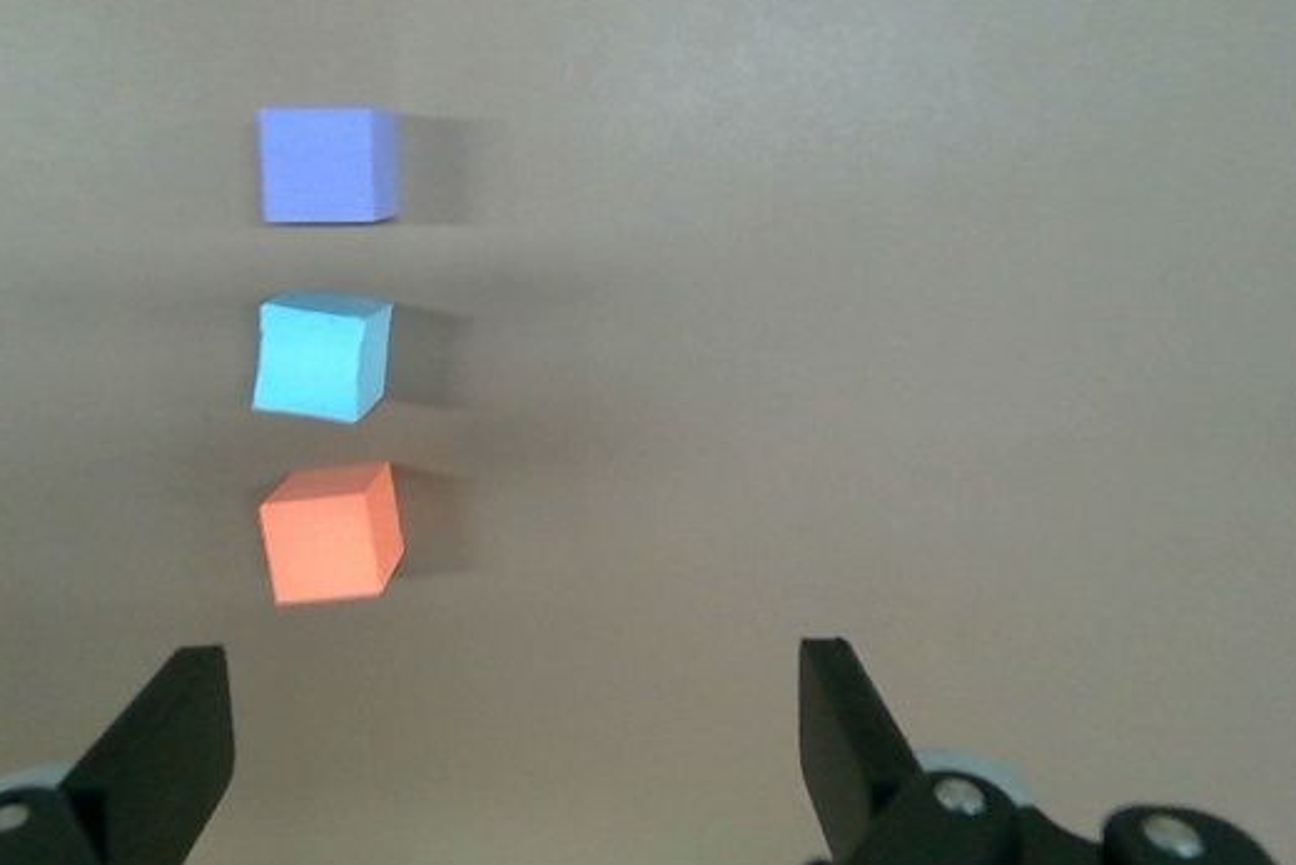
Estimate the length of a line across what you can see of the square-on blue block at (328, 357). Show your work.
Actual size ≈ 7.2 cm
Opposite edges: (259, 350), (385, 363)
Size in pixels = sqrt((385 - 259)^2 + (363 - 350)^2) = 127 px
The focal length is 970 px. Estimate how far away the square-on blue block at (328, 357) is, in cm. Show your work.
Depth = focal length * actual size / size in pixels = 970 * 7.2 / 127 = 55.0 cm
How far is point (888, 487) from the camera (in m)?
0.59
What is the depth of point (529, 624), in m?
0.62
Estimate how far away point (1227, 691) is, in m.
0.60
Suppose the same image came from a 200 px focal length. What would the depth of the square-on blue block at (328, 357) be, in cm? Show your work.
Depth = focal length * actual size / size in pixels = 200 * 7.2 / 127 = 11.3 cm
